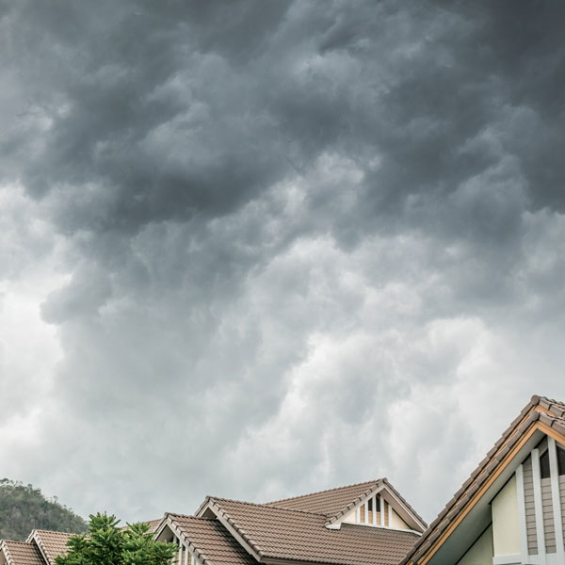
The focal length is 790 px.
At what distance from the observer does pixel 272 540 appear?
24719 millimetres

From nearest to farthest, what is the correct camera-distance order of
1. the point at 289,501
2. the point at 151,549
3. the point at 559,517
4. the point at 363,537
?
the point at 559,517, the point at 151,549, the point at 363,537, the point at 289,501

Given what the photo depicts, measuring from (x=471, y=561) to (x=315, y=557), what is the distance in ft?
38.3

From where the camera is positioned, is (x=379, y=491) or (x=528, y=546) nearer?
(x=528, y=546)

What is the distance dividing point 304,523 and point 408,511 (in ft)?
17.0

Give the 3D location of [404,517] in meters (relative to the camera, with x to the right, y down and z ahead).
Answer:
(4.79, 9.23, 30.89)

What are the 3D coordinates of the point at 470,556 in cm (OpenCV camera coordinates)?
(338, 494, 1415)

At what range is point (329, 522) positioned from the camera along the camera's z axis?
2841 centimetres

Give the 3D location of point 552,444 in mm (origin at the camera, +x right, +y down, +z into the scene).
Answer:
(4427, 2666, 12898)

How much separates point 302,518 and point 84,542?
812 centimetres

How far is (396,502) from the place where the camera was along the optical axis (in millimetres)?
30625

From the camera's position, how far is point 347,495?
30812mm

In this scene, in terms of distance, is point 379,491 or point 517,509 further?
point 379,491

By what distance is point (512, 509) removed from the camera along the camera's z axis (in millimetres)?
13391

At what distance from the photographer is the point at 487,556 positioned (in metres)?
13.9

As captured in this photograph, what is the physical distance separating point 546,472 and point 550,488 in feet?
0.89

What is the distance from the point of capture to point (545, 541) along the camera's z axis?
41.8 feet

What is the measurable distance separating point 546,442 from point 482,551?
2.49 metres

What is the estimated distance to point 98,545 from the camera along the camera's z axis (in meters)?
22.3

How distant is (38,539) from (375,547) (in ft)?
57.5

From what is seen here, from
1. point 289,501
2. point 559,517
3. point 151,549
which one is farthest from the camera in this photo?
point 289,501

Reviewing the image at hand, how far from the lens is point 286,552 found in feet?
79.9

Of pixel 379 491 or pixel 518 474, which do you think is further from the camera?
pixel 379 491
